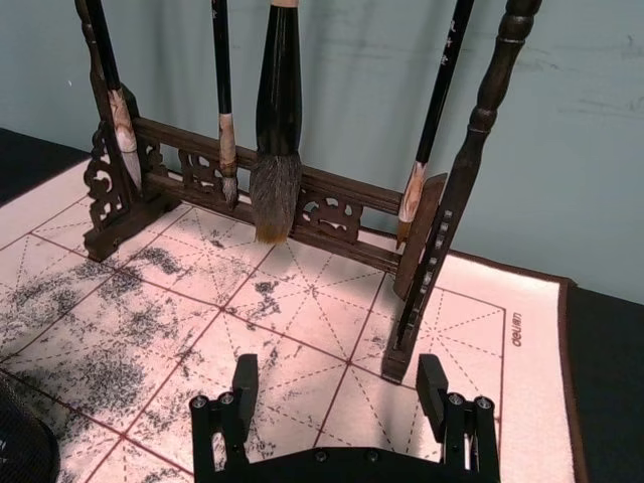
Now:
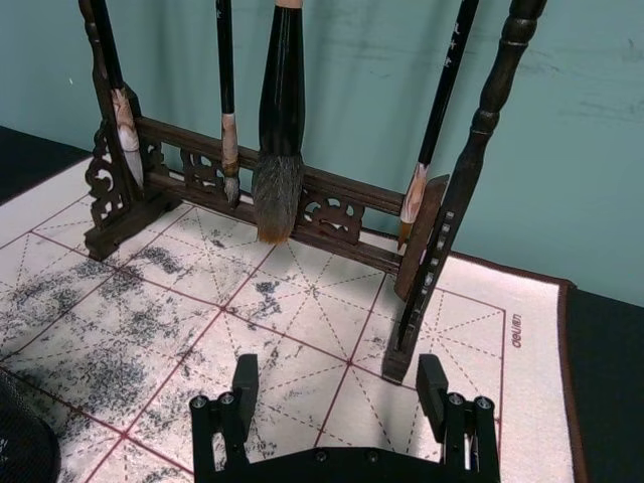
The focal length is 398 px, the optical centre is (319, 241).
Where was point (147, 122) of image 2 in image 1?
[145, 122]
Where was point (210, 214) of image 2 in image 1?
[209, 215]
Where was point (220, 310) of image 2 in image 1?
[220, 310]
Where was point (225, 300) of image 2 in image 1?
[225, 300]
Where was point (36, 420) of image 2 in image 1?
[35, 421]
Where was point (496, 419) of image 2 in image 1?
[496, 418]
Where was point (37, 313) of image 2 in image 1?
[37, 314]
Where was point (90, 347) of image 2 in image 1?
[89, 348]
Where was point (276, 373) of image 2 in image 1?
[275, 373]
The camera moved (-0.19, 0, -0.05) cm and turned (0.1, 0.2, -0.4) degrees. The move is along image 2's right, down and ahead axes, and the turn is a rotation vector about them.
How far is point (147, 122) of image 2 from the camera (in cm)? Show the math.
In image 1: (145, 122)
Lens distortion: small
With the camera's turn undone = (145, 122) rotated by (-0.1, -0.2, 0.4) degrees = (144, 121)
Disparity in x = 144 - 147 = -3 px, too small to triangulate
Estimated depth: about 28.3 cm
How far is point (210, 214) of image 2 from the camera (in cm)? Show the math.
In image 1: (209, 215)
Lens distortion: small
With the camera's turn undone = (209, 215) rotated by (-0.1, -0.2, 0.4) degrees = (208, 215)
Disparity in x = 208 - 210 = -2 px, too small to triangulate
Estimated depth: about 37.7 cm
